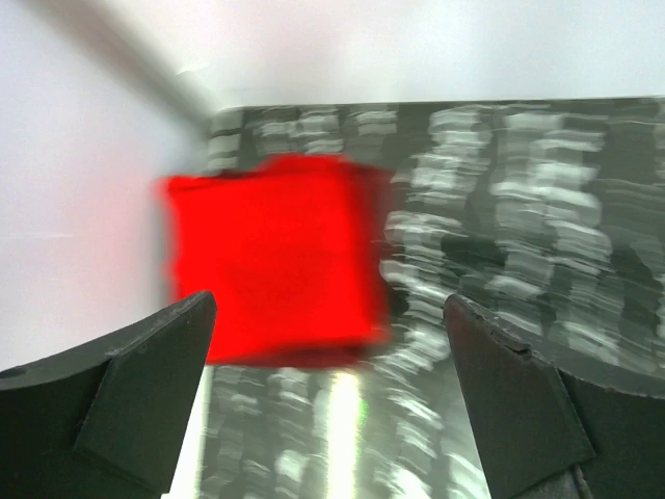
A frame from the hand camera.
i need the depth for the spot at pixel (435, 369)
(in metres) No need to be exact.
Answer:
0.40 metres
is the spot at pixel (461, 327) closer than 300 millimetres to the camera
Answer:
Yes
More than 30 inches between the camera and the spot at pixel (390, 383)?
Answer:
No
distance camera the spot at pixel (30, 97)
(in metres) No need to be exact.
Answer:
0.28 metres
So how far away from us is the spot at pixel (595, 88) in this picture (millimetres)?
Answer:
396 millimetres
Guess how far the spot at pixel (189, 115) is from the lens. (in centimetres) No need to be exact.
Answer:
46 centimetres
